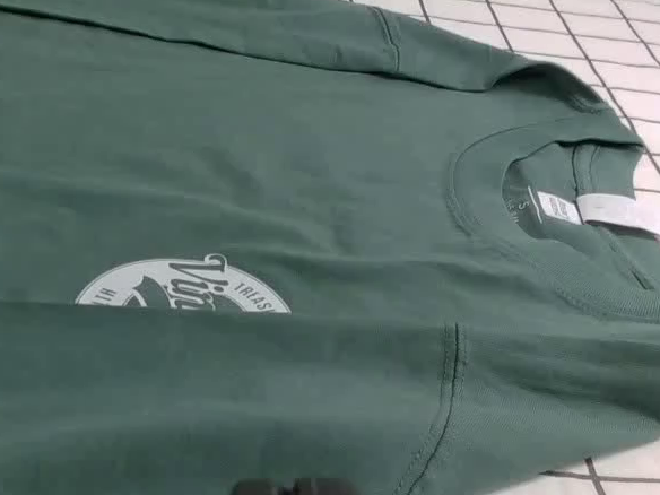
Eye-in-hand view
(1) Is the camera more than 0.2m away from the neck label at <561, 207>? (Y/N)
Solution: Y
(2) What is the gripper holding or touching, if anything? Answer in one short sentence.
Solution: Only dark tips show at the bottom edge, and it isn't clear whether they are touching the green shirt.
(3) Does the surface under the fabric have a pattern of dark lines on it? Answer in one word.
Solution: Yes
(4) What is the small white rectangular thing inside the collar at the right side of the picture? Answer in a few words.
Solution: A clothing label
